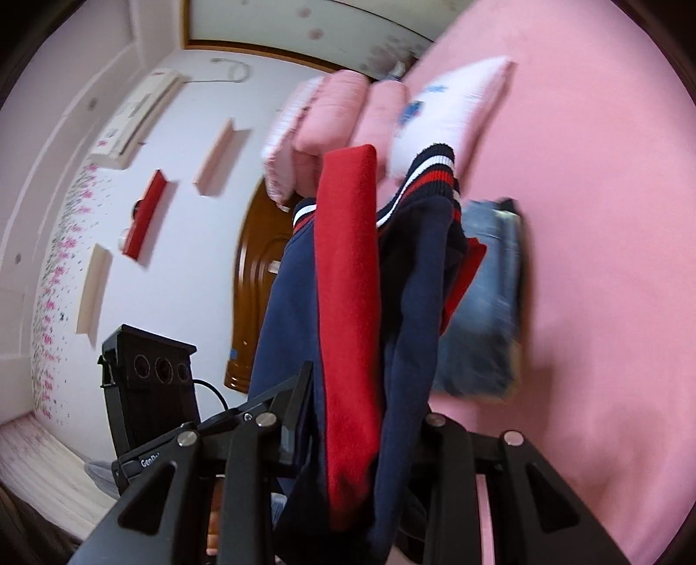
The red sleeve near (348, 304) is at a depth of 0.076 metres.
Pixel (577, 331) sits 0.223 metres from the camera.
Along the camera's viewing axis, the wooden door near (257, 283) is 1.230 metres out.
Measured from the camera, the farther of pixel (526, 153) and pixel (342, 441) is pixel (526, 153).
